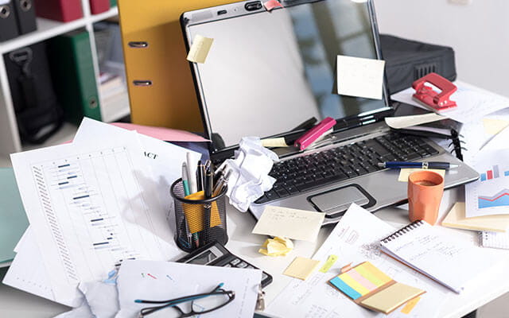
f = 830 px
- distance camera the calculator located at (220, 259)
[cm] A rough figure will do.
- Approx. 124 cm
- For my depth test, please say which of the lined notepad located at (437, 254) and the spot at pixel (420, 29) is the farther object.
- The spot at pixel (420, 29)
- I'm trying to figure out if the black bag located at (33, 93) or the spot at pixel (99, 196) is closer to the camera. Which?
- The spot at pixel (99, 196)
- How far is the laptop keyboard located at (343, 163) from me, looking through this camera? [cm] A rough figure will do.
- Approx. 144 cm
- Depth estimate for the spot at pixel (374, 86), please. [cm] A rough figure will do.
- Approx. 155 cm
